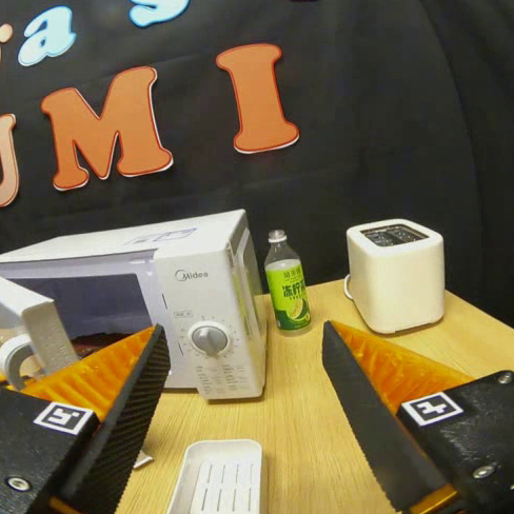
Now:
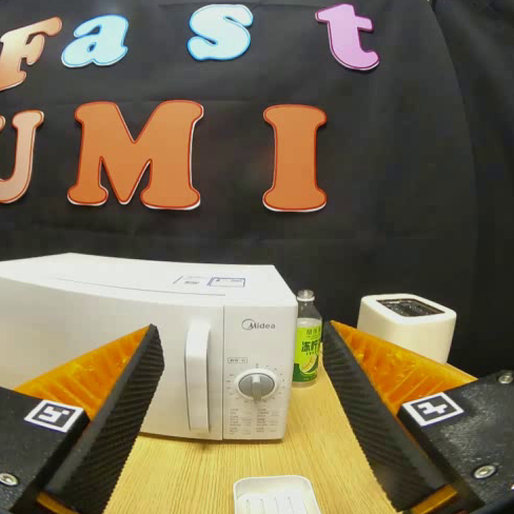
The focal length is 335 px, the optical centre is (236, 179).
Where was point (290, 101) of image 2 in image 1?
[240, 43]
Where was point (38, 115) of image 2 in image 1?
[10, 118]
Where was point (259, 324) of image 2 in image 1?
[192, 274]
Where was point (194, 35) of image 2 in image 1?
[134, 5]
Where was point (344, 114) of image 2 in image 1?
[300, 44]
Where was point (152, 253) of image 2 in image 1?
[142, 220]
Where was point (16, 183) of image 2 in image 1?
[8, 186]
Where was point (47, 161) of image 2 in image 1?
[29, 158]
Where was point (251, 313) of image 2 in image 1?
[181, 263]
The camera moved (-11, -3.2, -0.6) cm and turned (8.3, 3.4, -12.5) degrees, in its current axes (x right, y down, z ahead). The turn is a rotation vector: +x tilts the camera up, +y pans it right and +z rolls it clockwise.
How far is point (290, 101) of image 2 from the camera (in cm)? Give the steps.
In image 1: (240, 43)
Lens distortion: too large to triangulate
Estimated depth ≈ 85.1 cm
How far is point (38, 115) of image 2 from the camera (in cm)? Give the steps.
In image 1: (10, 118)
Lens distortion: too large to triangulate
Estimated depth ≈ 83.3 cm
